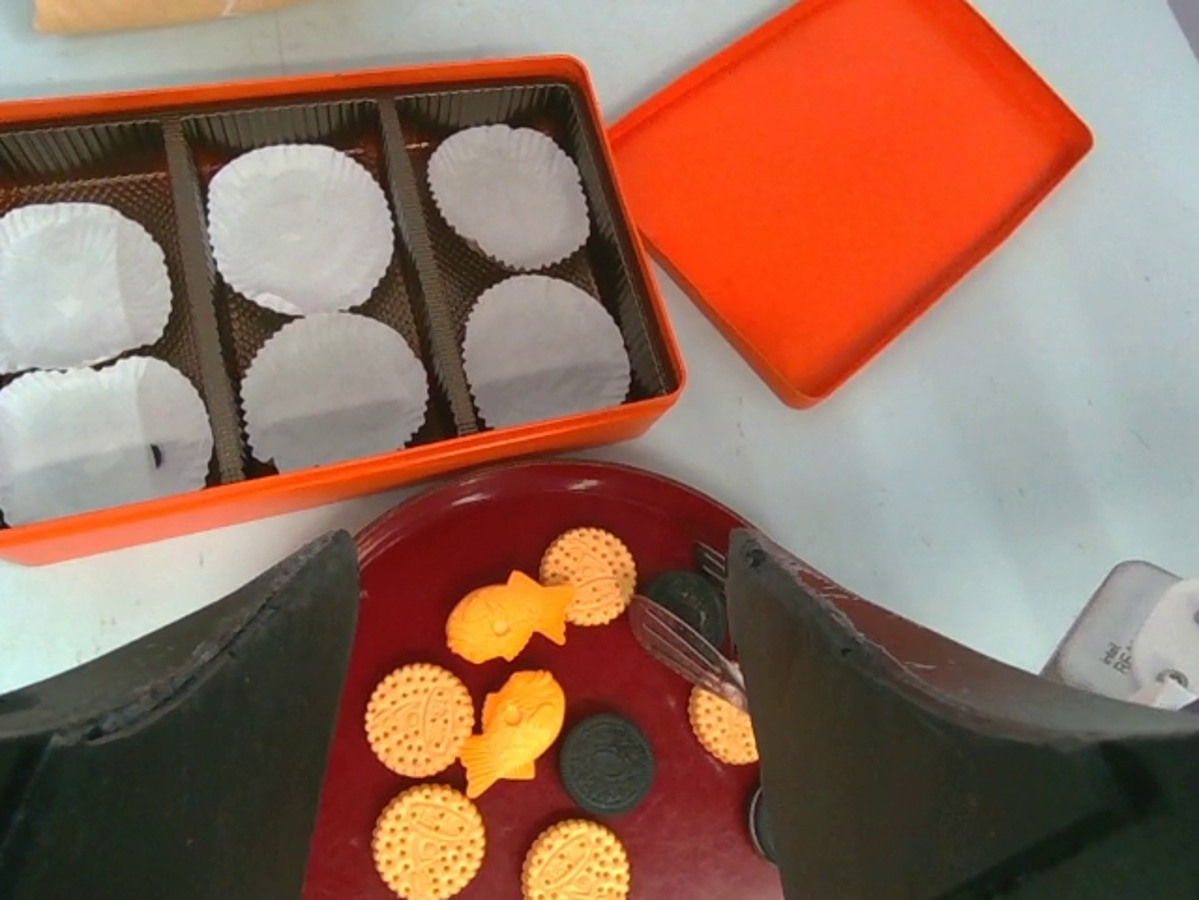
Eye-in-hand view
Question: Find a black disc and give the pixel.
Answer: column 607, row 764

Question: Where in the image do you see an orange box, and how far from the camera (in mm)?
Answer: column 295, row 490, 345 millimeters

